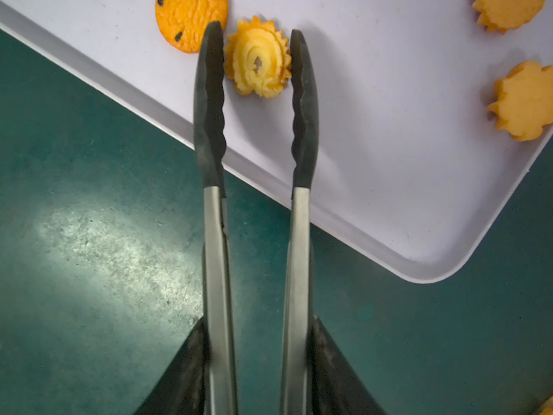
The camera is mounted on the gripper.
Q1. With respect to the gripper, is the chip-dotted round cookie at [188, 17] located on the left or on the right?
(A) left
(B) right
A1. A

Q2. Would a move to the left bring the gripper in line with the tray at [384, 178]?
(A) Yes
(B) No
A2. B

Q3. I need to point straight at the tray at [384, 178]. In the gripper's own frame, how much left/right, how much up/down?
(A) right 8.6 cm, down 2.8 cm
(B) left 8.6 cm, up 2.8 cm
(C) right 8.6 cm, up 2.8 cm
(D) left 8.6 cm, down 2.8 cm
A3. C

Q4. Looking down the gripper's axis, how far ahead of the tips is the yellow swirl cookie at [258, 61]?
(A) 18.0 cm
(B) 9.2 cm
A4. B

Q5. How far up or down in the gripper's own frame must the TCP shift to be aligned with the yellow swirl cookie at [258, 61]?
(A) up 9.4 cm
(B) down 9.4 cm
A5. A

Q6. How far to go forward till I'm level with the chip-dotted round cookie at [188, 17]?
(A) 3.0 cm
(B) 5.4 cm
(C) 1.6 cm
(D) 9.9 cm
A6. D

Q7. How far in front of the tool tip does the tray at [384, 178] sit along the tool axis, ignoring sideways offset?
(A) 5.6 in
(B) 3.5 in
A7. B

